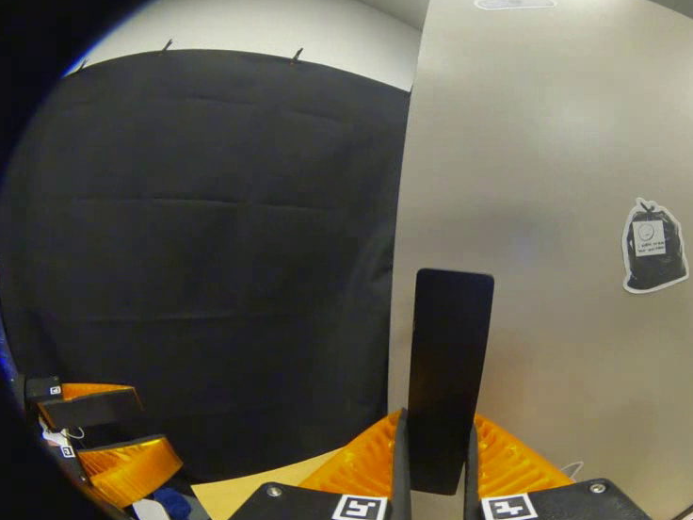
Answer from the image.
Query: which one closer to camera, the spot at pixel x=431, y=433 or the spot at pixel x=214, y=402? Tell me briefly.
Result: I'd say the spot at pixel x=431, y=433.
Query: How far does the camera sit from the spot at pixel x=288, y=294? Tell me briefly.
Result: Approximately 695 millimetres.
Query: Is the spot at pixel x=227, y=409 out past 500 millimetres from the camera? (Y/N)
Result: Y.
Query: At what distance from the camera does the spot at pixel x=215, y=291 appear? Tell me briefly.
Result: The spot at pixel x=215, y=291 sits about 636 millimetres away.
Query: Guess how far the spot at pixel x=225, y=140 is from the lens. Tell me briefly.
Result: About 606 millimetres from the camera.
